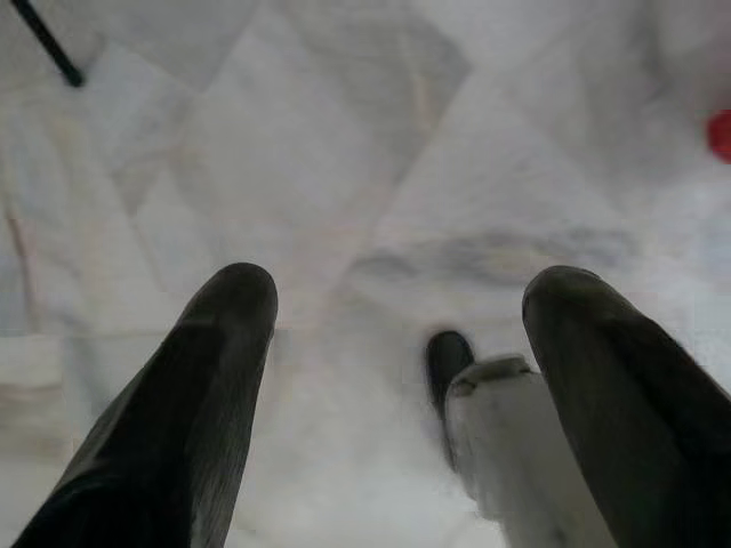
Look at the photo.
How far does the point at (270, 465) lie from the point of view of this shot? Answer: approximately 66.0cm
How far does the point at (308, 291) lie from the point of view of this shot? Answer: approximately 65.8cm
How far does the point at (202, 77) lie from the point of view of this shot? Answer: approximately 72.3cm
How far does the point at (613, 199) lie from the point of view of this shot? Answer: approximately 61.2cm
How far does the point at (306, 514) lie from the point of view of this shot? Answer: approximately 65.5cm
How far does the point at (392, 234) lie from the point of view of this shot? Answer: approximately 64.6cm
